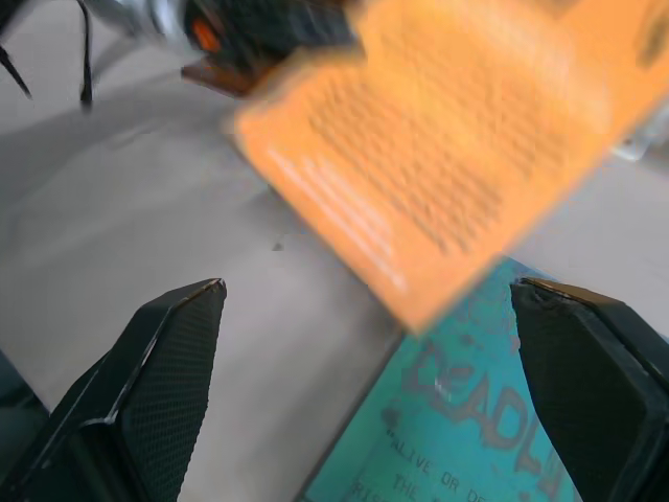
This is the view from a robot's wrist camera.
(1) Distance of pixel 476,448 from the lens in m? Digits only.
Solution: 0.222
(2) Can you tell how far pixel 592,405 is from the camera in m? Digits only.
Solution: 0.069
(3) Need to know the nearer one: pixel 631,361 or pixel 387,477.
Solution: pixel 631,361
(4) Could you estimate how far pixel 412,417 is from the camera in m? Digits only.
Solution: 0.230
(5) How far does the camera sit from pixel 305,393 in m? Digits only.
Solution: 0.257
